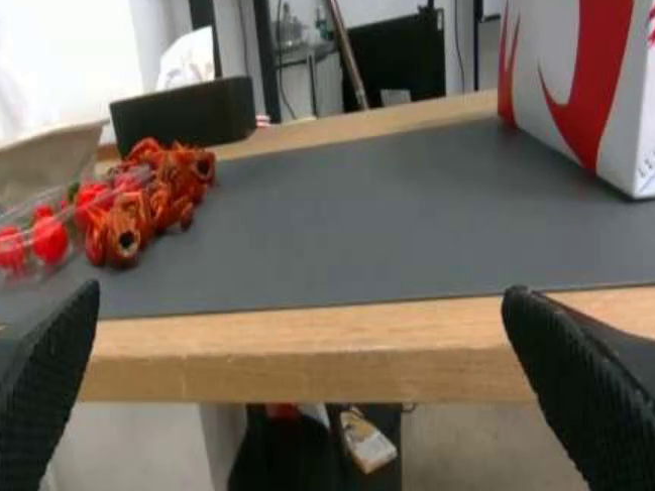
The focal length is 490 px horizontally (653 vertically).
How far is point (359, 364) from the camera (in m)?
0.216
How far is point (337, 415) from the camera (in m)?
1.352
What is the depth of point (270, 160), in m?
0.608
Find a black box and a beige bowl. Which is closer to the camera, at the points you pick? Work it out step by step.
Black box: pixel (179, 112), depth: about 80.7 cm
Beige bowl: pixel (34, 162), depth: about 60.9 cm
Depths: 60.9 < 80.7
Closer: beige bowl
